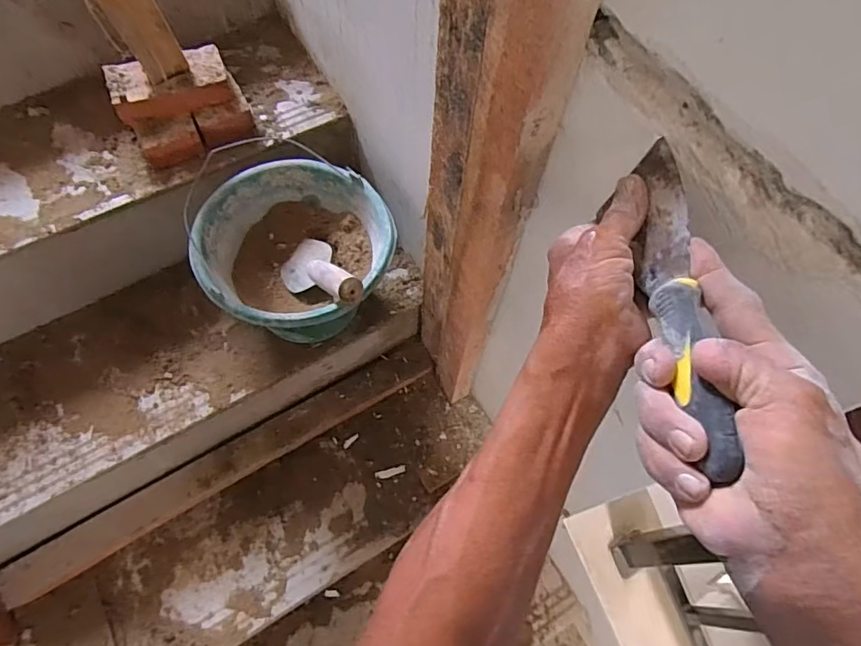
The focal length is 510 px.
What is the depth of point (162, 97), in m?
0.707
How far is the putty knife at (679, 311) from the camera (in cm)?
28.7
